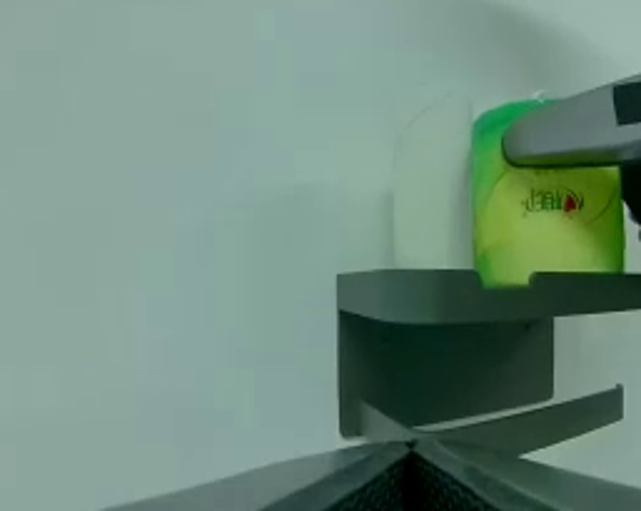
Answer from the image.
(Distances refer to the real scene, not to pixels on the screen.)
Measure how far the spot at pixel 248,90 and the spot at pixel 492,28 are from each other. 20.0 cm
Guess how far the spot at pixel 208,205 is from the lens. 20.5 cm
Is the spot at pixel 492,28 nearer to the camera than the spot at pixel 118,272, or the other way round? the spot at pixel 118,272
I want to know how far the spot at pixel 457,210 is from the camera. 16.3 cm
Along the viewing direction, how far away is the spot at pixel 248,90? 21.3 cm
camera to the spot at pixel 492,100 distance pls 24.5 cm
